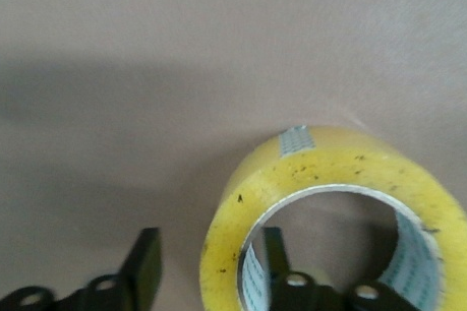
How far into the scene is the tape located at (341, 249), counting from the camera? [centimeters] 19.5
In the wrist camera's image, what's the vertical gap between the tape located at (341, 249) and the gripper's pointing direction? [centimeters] down by 1.6
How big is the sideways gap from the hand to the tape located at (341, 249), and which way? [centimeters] right by 6.3
